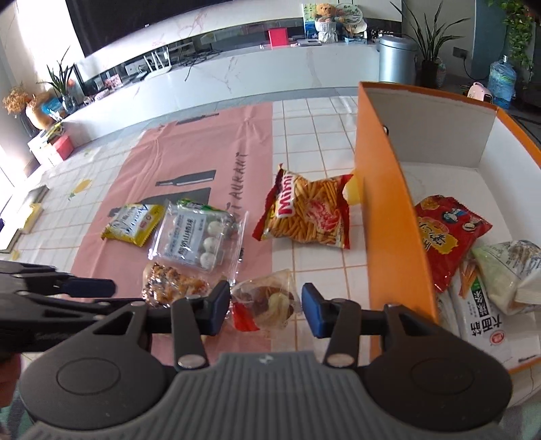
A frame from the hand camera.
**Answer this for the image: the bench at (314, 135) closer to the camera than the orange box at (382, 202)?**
No.

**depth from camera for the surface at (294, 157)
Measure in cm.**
35.7 centimetres.

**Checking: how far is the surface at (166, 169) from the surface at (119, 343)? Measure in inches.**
15.0 inches.

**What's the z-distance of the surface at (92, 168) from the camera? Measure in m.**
0.468 metres.

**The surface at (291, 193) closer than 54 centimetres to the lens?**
Yes.

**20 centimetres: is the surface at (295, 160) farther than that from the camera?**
Yes.

